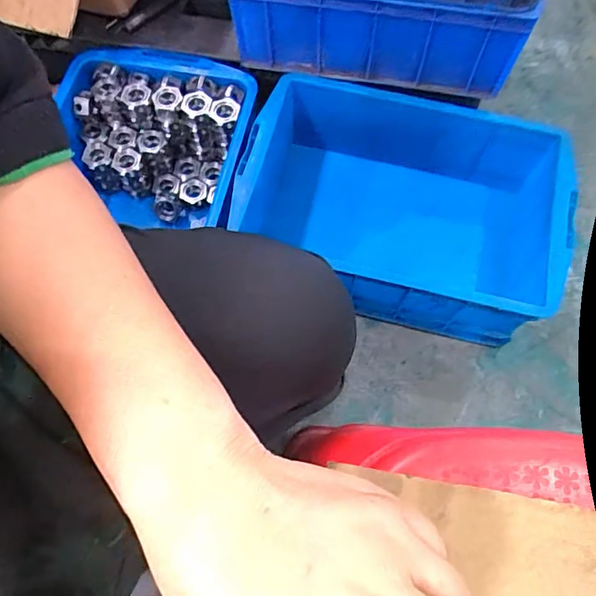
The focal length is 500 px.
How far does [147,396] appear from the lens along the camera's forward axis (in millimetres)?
182

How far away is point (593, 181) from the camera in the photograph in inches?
35.86

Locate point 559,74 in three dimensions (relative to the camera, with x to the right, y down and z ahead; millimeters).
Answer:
(516, -441, 997)

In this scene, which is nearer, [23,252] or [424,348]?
[23,252]

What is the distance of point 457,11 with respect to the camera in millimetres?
641

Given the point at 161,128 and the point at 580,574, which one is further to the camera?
the point at 161,128

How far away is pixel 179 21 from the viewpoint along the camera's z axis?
85.8cm

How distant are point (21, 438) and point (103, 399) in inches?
5.81

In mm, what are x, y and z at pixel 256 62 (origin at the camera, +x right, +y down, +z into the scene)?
(-65, -372, 796)

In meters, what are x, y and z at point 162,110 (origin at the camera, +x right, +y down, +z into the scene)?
(-0.213, -0.295, 0.794)

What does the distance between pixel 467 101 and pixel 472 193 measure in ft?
0.50

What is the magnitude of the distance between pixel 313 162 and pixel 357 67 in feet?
0.58

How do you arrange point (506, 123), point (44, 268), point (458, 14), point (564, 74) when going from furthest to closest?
point (564, 74) > point (506, 123) > point (458, 14) > point (44, 268)

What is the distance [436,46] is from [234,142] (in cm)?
31.1

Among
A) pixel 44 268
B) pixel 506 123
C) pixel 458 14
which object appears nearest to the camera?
pixel 44 268

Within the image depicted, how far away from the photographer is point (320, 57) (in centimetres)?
77.9

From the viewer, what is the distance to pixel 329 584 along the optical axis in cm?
15.4

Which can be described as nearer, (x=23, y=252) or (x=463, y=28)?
(x=23, y=252)

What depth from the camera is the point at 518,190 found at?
83.3 cm

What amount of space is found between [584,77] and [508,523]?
105.9 cm

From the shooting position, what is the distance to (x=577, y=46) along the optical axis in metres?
1.03

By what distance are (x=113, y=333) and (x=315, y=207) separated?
707 millimetres

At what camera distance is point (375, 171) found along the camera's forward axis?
89.0 centimetres
